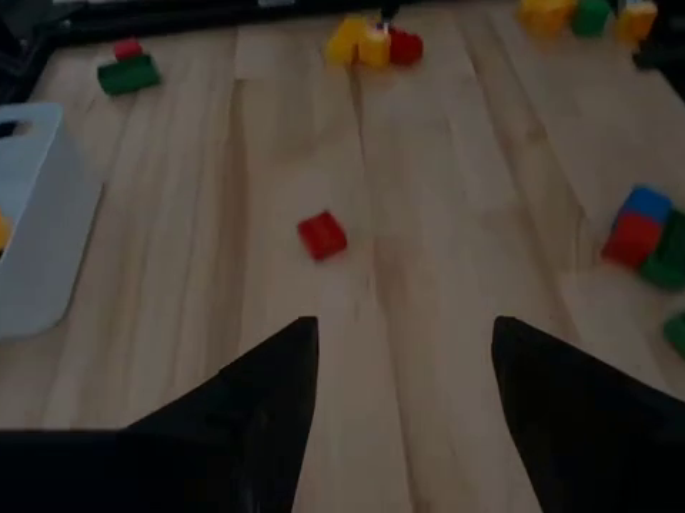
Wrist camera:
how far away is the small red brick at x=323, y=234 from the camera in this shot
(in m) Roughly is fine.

0.38 meters

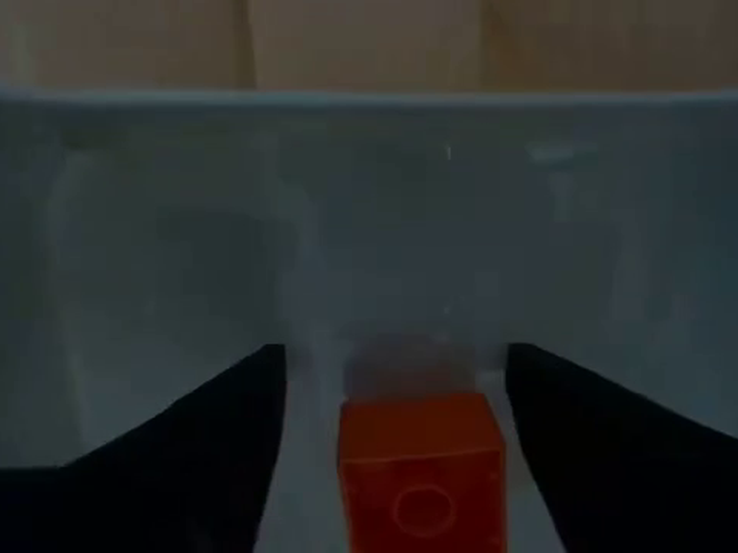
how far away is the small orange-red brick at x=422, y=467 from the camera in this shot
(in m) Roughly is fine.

0.10 meters

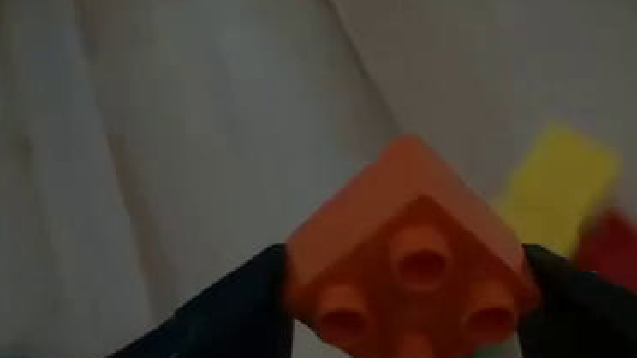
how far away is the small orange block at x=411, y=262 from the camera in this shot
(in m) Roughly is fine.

0.08 meters

